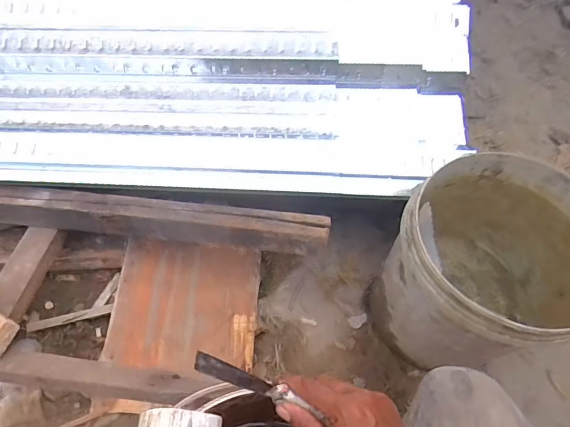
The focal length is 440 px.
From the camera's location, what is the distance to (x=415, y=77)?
3.156 ft

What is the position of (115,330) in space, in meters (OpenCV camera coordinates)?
(-0.347, 0.238, 0.871)

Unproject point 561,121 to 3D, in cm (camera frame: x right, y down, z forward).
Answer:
(77.5, -26.1, 132.7)

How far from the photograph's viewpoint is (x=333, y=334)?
0.947 metres

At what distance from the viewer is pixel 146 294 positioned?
0.903m

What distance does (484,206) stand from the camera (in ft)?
2.874

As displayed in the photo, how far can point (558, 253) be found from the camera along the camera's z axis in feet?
2.617

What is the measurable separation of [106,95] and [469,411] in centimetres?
85.9

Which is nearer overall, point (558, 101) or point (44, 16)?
point (44, 16)

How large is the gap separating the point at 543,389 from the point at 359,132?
630 millimetres

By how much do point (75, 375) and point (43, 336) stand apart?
1.051ft

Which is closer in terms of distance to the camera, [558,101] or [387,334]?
[387,334]

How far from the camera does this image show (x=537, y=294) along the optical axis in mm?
819

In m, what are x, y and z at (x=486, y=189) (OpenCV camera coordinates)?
(0.366, -0.043, 0.850)

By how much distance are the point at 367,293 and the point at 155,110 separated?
0.598 metres

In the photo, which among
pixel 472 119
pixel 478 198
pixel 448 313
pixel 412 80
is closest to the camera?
pixel 448 313

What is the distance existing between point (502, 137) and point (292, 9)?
26.12 inches

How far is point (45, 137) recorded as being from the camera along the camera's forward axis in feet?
2.741

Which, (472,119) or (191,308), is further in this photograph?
(472,119)

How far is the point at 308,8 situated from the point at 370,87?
0.250 metres

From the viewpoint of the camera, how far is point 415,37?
100.3cm

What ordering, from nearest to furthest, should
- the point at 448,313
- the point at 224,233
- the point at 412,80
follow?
the point at 448,313
the point at 224,233
the point at 412,80

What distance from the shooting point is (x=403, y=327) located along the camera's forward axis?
84.1 cm
